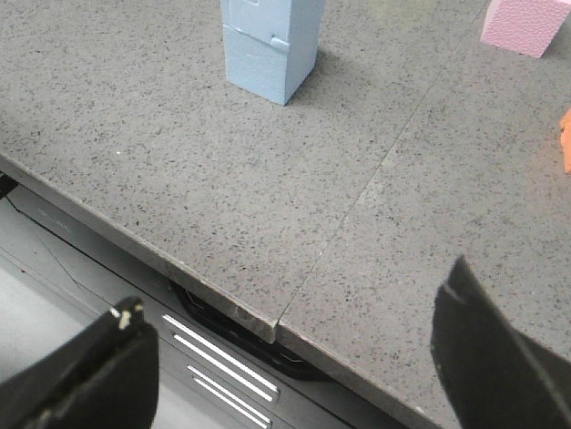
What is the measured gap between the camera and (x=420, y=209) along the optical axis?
1.118 feet

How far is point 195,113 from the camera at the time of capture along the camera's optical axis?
0.38 metres

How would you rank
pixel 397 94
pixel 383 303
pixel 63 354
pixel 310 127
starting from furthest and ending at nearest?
pixel 397 94
pixel 310 127
pixel 383 303
pixel 63 354

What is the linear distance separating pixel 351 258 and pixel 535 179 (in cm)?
17.3

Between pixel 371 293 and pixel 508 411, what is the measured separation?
222 millimetres

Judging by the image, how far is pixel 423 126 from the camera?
1.273 ft

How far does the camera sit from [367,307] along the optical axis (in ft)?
0.97

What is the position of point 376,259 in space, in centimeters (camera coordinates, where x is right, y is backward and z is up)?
(6.4, -31.6, -3.1)

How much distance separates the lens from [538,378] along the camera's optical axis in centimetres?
7.4

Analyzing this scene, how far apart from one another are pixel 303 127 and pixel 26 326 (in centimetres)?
100.5

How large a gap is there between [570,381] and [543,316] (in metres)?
0.26

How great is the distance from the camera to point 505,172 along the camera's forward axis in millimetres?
366

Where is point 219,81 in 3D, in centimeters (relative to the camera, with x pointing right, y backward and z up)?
(-6.0, -40.2, 12.0)

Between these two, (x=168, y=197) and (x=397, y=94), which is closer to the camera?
(x=168, y=197)

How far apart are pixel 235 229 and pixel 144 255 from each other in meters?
0.07

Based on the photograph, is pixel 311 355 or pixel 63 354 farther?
pixel 311 355

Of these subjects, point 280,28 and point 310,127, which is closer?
point 280,28

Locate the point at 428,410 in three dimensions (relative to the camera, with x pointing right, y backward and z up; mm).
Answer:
(83, -267, -114)

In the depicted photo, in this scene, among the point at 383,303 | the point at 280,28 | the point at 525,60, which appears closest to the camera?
the point at 383,303

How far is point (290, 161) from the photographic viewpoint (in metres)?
0.36

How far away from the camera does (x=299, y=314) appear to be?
0.29 metres

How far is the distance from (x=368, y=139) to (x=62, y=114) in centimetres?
25.4

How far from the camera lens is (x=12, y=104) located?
1.215ft
